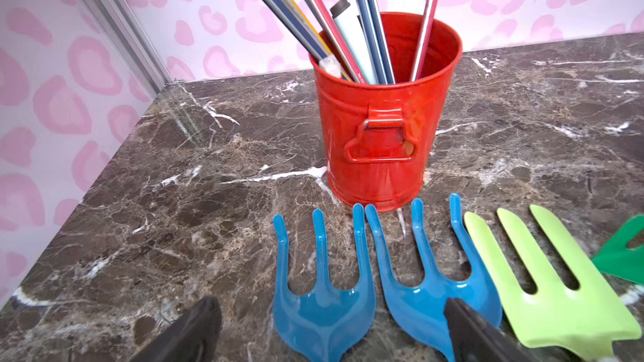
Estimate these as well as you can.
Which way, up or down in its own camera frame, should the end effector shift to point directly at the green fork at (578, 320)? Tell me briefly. Go down.
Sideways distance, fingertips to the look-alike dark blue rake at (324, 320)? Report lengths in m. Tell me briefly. Best guess: 0.005 metres to the left.
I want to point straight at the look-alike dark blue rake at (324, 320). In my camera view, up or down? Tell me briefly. Needs to go down.
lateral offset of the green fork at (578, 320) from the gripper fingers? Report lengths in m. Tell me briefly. Best guess: 0.152 metres to the right.
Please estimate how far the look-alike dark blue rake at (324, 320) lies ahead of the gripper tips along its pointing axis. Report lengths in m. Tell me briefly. That'd be 0.038 metres.
